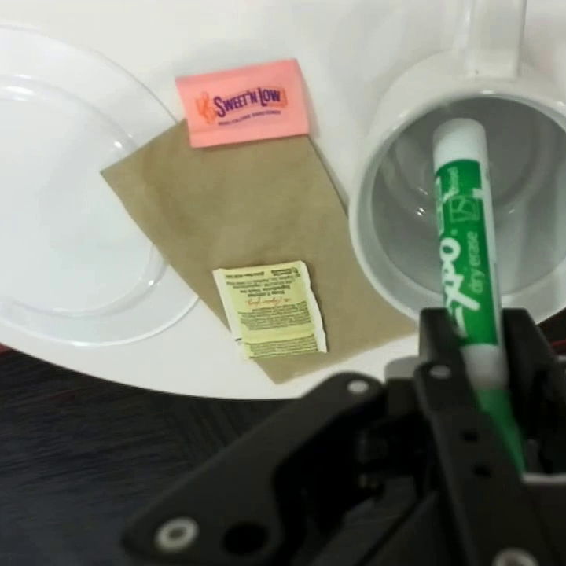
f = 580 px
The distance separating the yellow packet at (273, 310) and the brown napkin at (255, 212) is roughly 62 millimetres.
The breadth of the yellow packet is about 56 millimetres.
